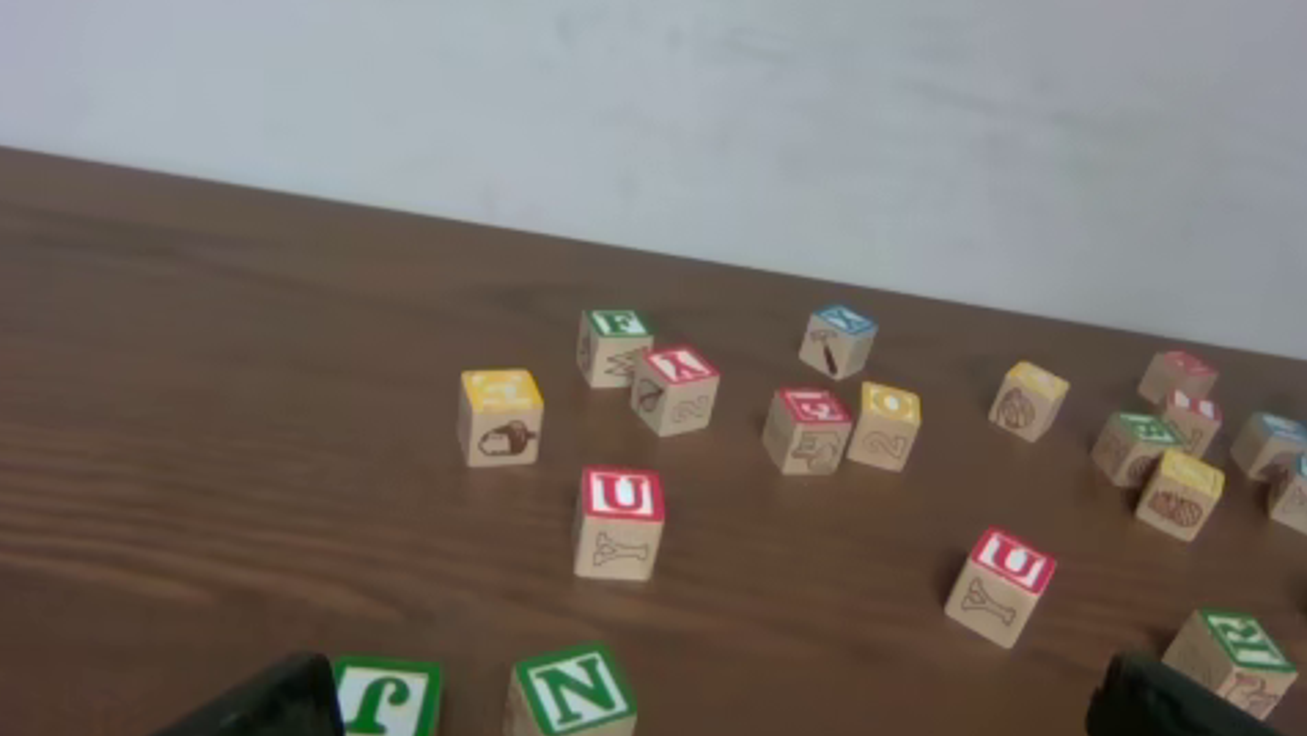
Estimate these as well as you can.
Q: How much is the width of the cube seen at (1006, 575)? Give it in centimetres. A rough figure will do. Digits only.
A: 3
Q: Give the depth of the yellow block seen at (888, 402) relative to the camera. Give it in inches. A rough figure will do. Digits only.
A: 17
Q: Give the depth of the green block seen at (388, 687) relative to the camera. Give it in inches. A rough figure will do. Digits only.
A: 10
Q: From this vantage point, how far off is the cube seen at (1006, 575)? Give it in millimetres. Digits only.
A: 347
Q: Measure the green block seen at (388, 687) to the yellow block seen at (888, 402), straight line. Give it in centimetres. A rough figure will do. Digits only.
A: 28
